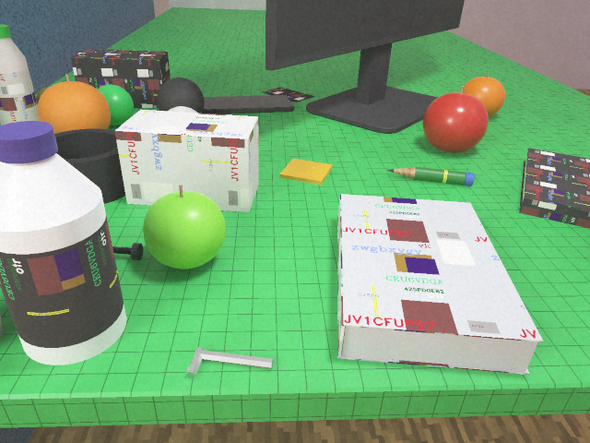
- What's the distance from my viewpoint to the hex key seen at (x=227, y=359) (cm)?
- 29.2 cm.
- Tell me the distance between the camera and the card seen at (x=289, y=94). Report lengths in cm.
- The card seen at (x=289, y=94) sits about 83.8 cm away.
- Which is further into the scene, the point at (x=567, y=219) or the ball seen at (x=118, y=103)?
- That's the ball seen at (x=118, y=103).
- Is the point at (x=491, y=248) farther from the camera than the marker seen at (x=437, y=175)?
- Nope.
